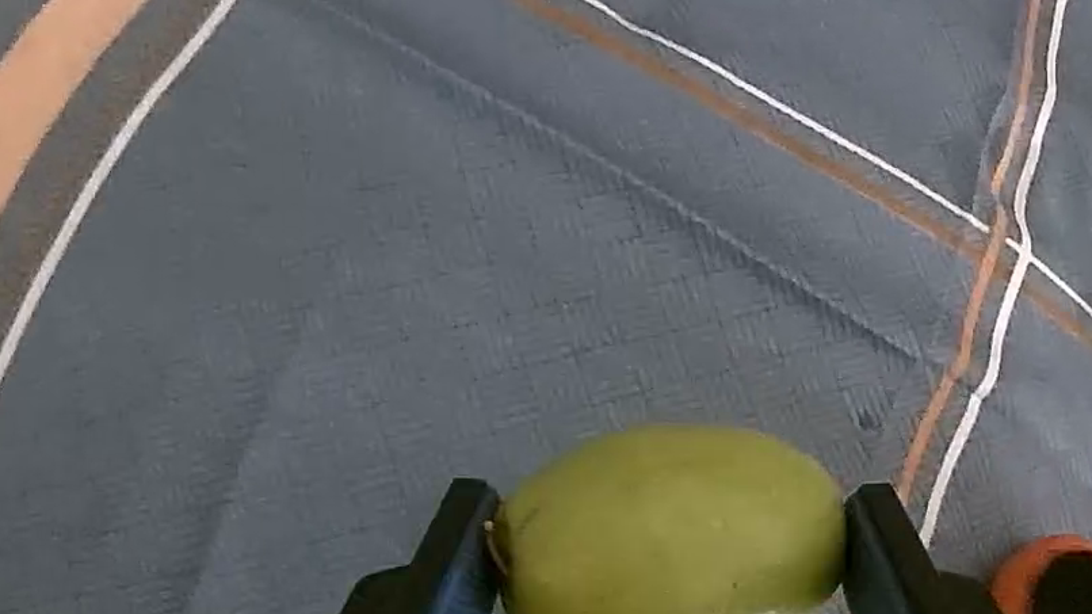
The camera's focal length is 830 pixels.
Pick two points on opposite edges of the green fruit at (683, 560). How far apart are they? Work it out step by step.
True size ≈ 4.6 cm
Endpoints: (496, 560), (842, 560)
Apparent size = 842 − 496 = 346 px
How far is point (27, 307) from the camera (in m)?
0.140
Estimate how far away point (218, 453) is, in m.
0.145
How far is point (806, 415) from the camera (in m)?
0.180
